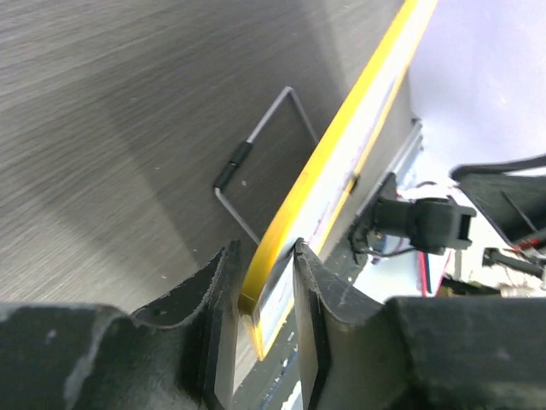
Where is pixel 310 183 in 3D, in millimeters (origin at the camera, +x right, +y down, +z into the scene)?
(14, -9, 127)

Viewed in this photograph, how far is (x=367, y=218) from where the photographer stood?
554 millimetres

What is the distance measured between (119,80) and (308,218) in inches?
6.21

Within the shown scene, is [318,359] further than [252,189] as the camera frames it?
No

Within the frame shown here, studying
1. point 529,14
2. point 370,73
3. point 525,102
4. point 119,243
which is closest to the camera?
point 370,73

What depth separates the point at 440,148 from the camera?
0.765 metres

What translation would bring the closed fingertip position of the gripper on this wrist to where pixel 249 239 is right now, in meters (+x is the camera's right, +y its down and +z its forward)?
(-0.021, 0.015, 0.189)

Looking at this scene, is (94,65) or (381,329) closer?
(381,329)

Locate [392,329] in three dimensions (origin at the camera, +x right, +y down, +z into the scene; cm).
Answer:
(1.4, 1.4, 3.9)

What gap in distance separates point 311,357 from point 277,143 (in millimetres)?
287

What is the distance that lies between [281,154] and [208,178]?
10.5 centimetres

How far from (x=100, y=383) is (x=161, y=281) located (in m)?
0.246

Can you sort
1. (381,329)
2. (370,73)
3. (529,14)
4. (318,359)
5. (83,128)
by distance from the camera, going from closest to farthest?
(381,329)
(318,359)
(370,73)
(83,128)
(529,14)

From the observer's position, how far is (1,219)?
0.176 m

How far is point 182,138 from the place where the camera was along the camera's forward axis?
0.854 ft

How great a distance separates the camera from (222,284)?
9.5 cm

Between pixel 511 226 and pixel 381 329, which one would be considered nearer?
pixel 381 329

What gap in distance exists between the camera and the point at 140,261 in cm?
24.5

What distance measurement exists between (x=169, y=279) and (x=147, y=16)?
192mm

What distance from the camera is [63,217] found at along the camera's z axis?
20.0 cm

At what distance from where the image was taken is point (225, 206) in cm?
30.4

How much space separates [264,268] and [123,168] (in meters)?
0.152

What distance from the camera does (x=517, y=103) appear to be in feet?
2.048

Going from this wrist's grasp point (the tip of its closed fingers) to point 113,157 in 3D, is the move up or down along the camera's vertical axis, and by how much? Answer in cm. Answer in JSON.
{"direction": "up", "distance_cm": 5.0}

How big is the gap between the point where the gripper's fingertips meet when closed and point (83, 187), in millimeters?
132

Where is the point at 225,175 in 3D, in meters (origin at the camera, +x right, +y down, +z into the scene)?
(-0.043, -0.028, 0.298)

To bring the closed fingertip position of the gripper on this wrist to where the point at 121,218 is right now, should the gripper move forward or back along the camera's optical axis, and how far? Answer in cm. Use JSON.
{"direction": "forward", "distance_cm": 8.0}
